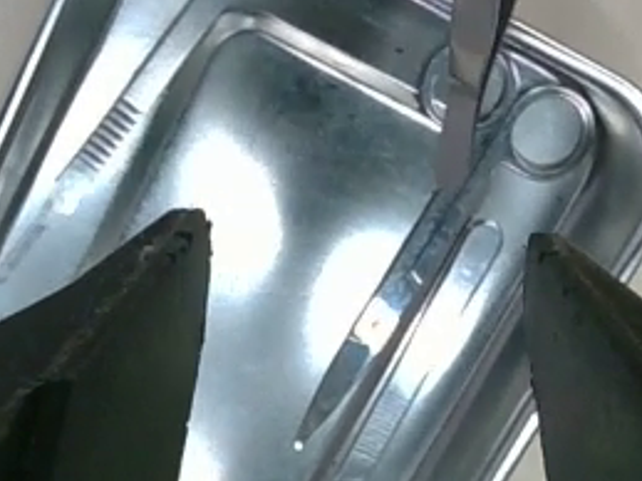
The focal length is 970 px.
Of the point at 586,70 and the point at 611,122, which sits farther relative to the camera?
the point at 611,122

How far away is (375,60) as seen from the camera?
10.72 inches

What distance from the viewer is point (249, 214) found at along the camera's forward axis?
0.940ft

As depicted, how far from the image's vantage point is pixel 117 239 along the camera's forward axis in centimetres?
28.9

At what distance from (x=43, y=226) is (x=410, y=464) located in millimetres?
133

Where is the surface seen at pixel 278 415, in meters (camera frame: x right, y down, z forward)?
(-0.013, 0.053, 0.306)

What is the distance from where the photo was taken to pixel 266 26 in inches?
10.62

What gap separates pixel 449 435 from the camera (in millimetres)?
306

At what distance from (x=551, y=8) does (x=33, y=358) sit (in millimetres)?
212

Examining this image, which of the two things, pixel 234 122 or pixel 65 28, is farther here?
pixel 234 122

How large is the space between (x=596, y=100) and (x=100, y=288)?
19.6 centimetres

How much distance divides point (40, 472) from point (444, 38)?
0.216 meters

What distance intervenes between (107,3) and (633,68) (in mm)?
150

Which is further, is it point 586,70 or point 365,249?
point 365,249

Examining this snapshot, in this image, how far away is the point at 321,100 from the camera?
27.6cm

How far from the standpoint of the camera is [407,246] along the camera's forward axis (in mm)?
289

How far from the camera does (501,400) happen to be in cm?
28.8

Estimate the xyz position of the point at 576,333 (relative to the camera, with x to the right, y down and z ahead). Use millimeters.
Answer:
(28, 10, 106)

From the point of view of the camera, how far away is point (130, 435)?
0.103 metres

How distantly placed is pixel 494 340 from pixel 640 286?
0.047 m

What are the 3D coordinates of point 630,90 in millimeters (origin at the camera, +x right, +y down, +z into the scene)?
(76, -37, 231)
